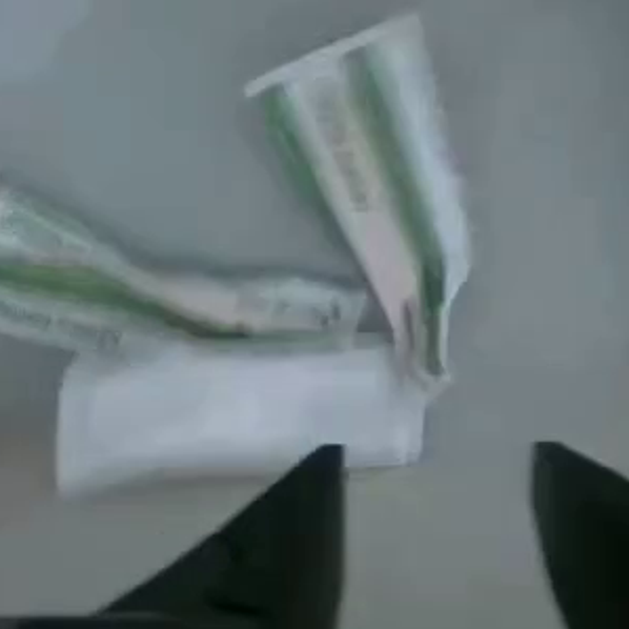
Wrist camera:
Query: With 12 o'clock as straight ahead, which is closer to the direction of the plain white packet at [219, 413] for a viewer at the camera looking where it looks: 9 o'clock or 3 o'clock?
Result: 9 o'clock
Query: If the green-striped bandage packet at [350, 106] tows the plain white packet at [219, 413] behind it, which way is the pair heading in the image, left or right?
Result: right
